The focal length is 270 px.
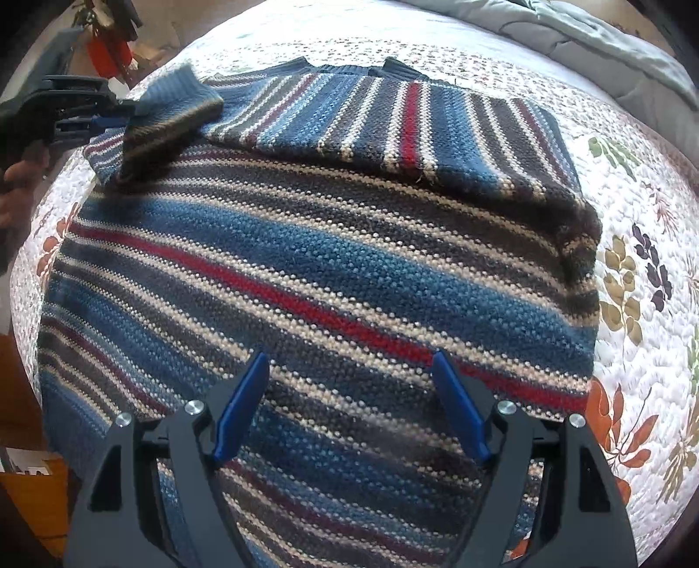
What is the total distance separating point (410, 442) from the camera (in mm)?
110

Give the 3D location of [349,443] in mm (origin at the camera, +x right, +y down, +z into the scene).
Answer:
(-1, 75, 114)

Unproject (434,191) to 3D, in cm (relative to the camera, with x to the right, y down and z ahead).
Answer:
(5.2, -6.0, 15.5)

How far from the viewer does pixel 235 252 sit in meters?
0.158

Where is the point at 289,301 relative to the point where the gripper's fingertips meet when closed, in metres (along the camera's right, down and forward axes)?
(-0.034, -0.029, 0.012)

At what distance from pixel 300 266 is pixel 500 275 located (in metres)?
0.111

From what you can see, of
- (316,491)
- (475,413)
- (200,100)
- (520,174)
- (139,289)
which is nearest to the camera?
(475,413)

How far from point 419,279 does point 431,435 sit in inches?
3.11

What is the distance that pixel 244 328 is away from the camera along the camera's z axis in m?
0.139

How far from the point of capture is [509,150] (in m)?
0.151

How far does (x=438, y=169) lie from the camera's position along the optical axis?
0.455 feet

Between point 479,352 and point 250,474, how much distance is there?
13.8 cm

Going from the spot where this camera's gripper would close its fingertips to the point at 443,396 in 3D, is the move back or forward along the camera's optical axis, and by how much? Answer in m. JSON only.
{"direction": "back", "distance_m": 0.032}

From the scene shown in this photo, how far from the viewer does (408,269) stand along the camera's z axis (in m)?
0.139

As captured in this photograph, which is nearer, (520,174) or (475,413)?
(475,413)

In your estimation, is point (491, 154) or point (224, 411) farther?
point (491, 154)

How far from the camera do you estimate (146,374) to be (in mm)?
134

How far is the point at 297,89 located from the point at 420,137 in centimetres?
14.7

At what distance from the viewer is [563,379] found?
0.342 ft

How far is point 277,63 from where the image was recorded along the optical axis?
0.306 m

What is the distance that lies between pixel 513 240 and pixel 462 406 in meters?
0.106

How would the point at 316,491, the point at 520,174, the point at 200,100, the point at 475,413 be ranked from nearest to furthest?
the point at 475,413, the point at 316,491, the point at 520,174, the point at 200,100

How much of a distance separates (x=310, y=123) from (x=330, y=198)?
76mm

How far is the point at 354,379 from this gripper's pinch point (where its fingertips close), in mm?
10

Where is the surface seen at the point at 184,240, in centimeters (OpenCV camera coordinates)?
(-12.1, -3.4, 16.5)

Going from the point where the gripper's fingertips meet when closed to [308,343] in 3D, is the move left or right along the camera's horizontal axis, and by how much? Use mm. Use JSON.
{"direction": "left", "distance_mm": 23}

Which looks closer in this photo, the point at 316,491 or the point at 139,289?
the point at 316,491
